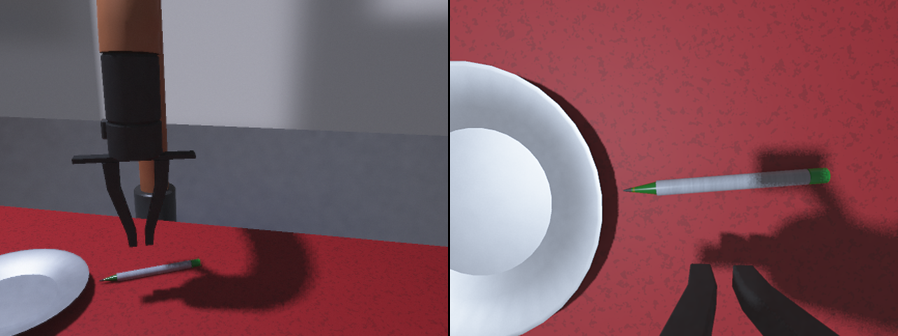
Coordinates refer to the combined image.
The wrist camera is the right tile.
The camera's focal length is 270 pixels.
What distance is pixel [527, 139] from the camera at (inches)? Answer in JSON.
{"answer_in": 7.2}

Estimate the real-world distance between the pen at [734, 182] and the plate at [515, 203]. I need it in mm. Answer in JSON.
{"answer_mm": 151}

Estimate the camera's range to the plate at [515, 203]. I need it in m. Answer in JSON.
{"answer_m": 0.187}

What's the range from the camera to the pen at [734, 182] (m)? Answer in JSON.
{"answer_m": 0.179}

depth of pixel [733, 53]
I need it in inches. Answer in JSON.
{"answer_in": 7.3}

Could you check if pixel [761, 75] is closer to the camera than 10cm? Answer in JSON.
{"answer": false}

